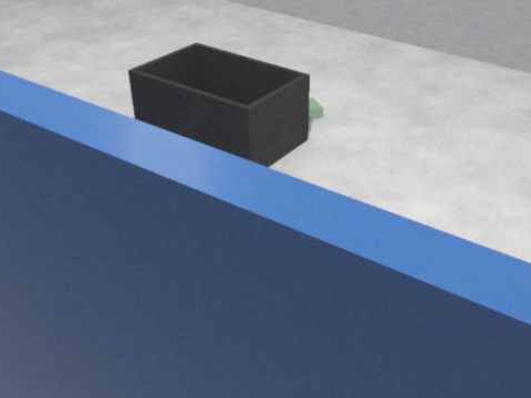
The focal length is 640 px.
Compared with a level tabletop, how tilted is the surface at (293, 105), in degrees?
90
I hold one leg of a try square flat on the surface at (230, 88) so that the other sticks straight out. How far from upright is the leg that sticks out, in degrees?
90
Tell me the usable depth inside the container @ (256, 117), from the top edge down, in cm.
7.7
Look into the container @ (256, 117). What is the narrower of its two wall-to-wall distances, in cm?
10.0
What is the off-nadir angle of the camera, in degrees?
57
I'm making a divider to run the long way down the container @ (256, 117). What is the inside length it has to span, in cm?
15.6
